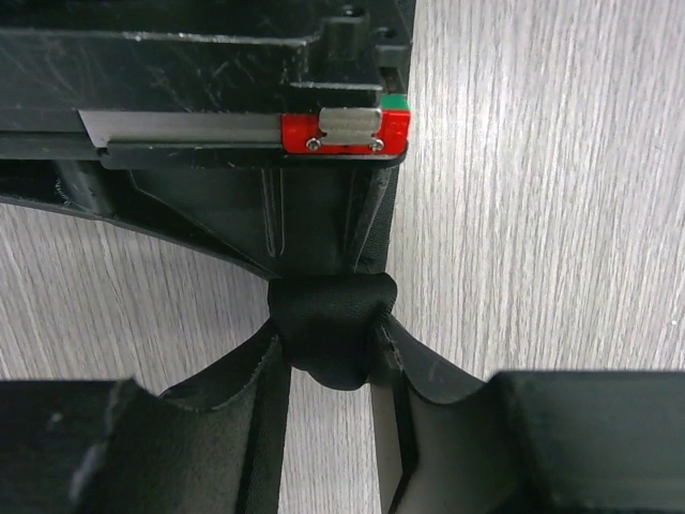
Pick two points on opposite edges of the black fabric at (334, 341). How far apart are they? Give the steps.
True span ≈ 3.7 cm
Opposite edges: (331, 277), (337, 389)
Apparent span = √((337 − 331)² + (389 − 277)²) = 112 px
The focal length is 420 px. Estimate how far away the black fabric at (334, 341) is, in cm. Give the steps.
Depth = focal length × true span / apparent span = 420 × 3.7 / 112 = 13.9 cm
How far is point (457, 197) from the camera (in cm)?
15.3
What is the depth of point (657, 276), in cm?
16.5
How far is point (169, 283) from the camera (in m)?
0.159
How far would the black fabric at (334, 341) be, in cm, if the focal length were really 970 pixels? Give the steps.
Depth = focal length × true span / apparent span = 970 × 3.7 / 112 = 32.0 cm
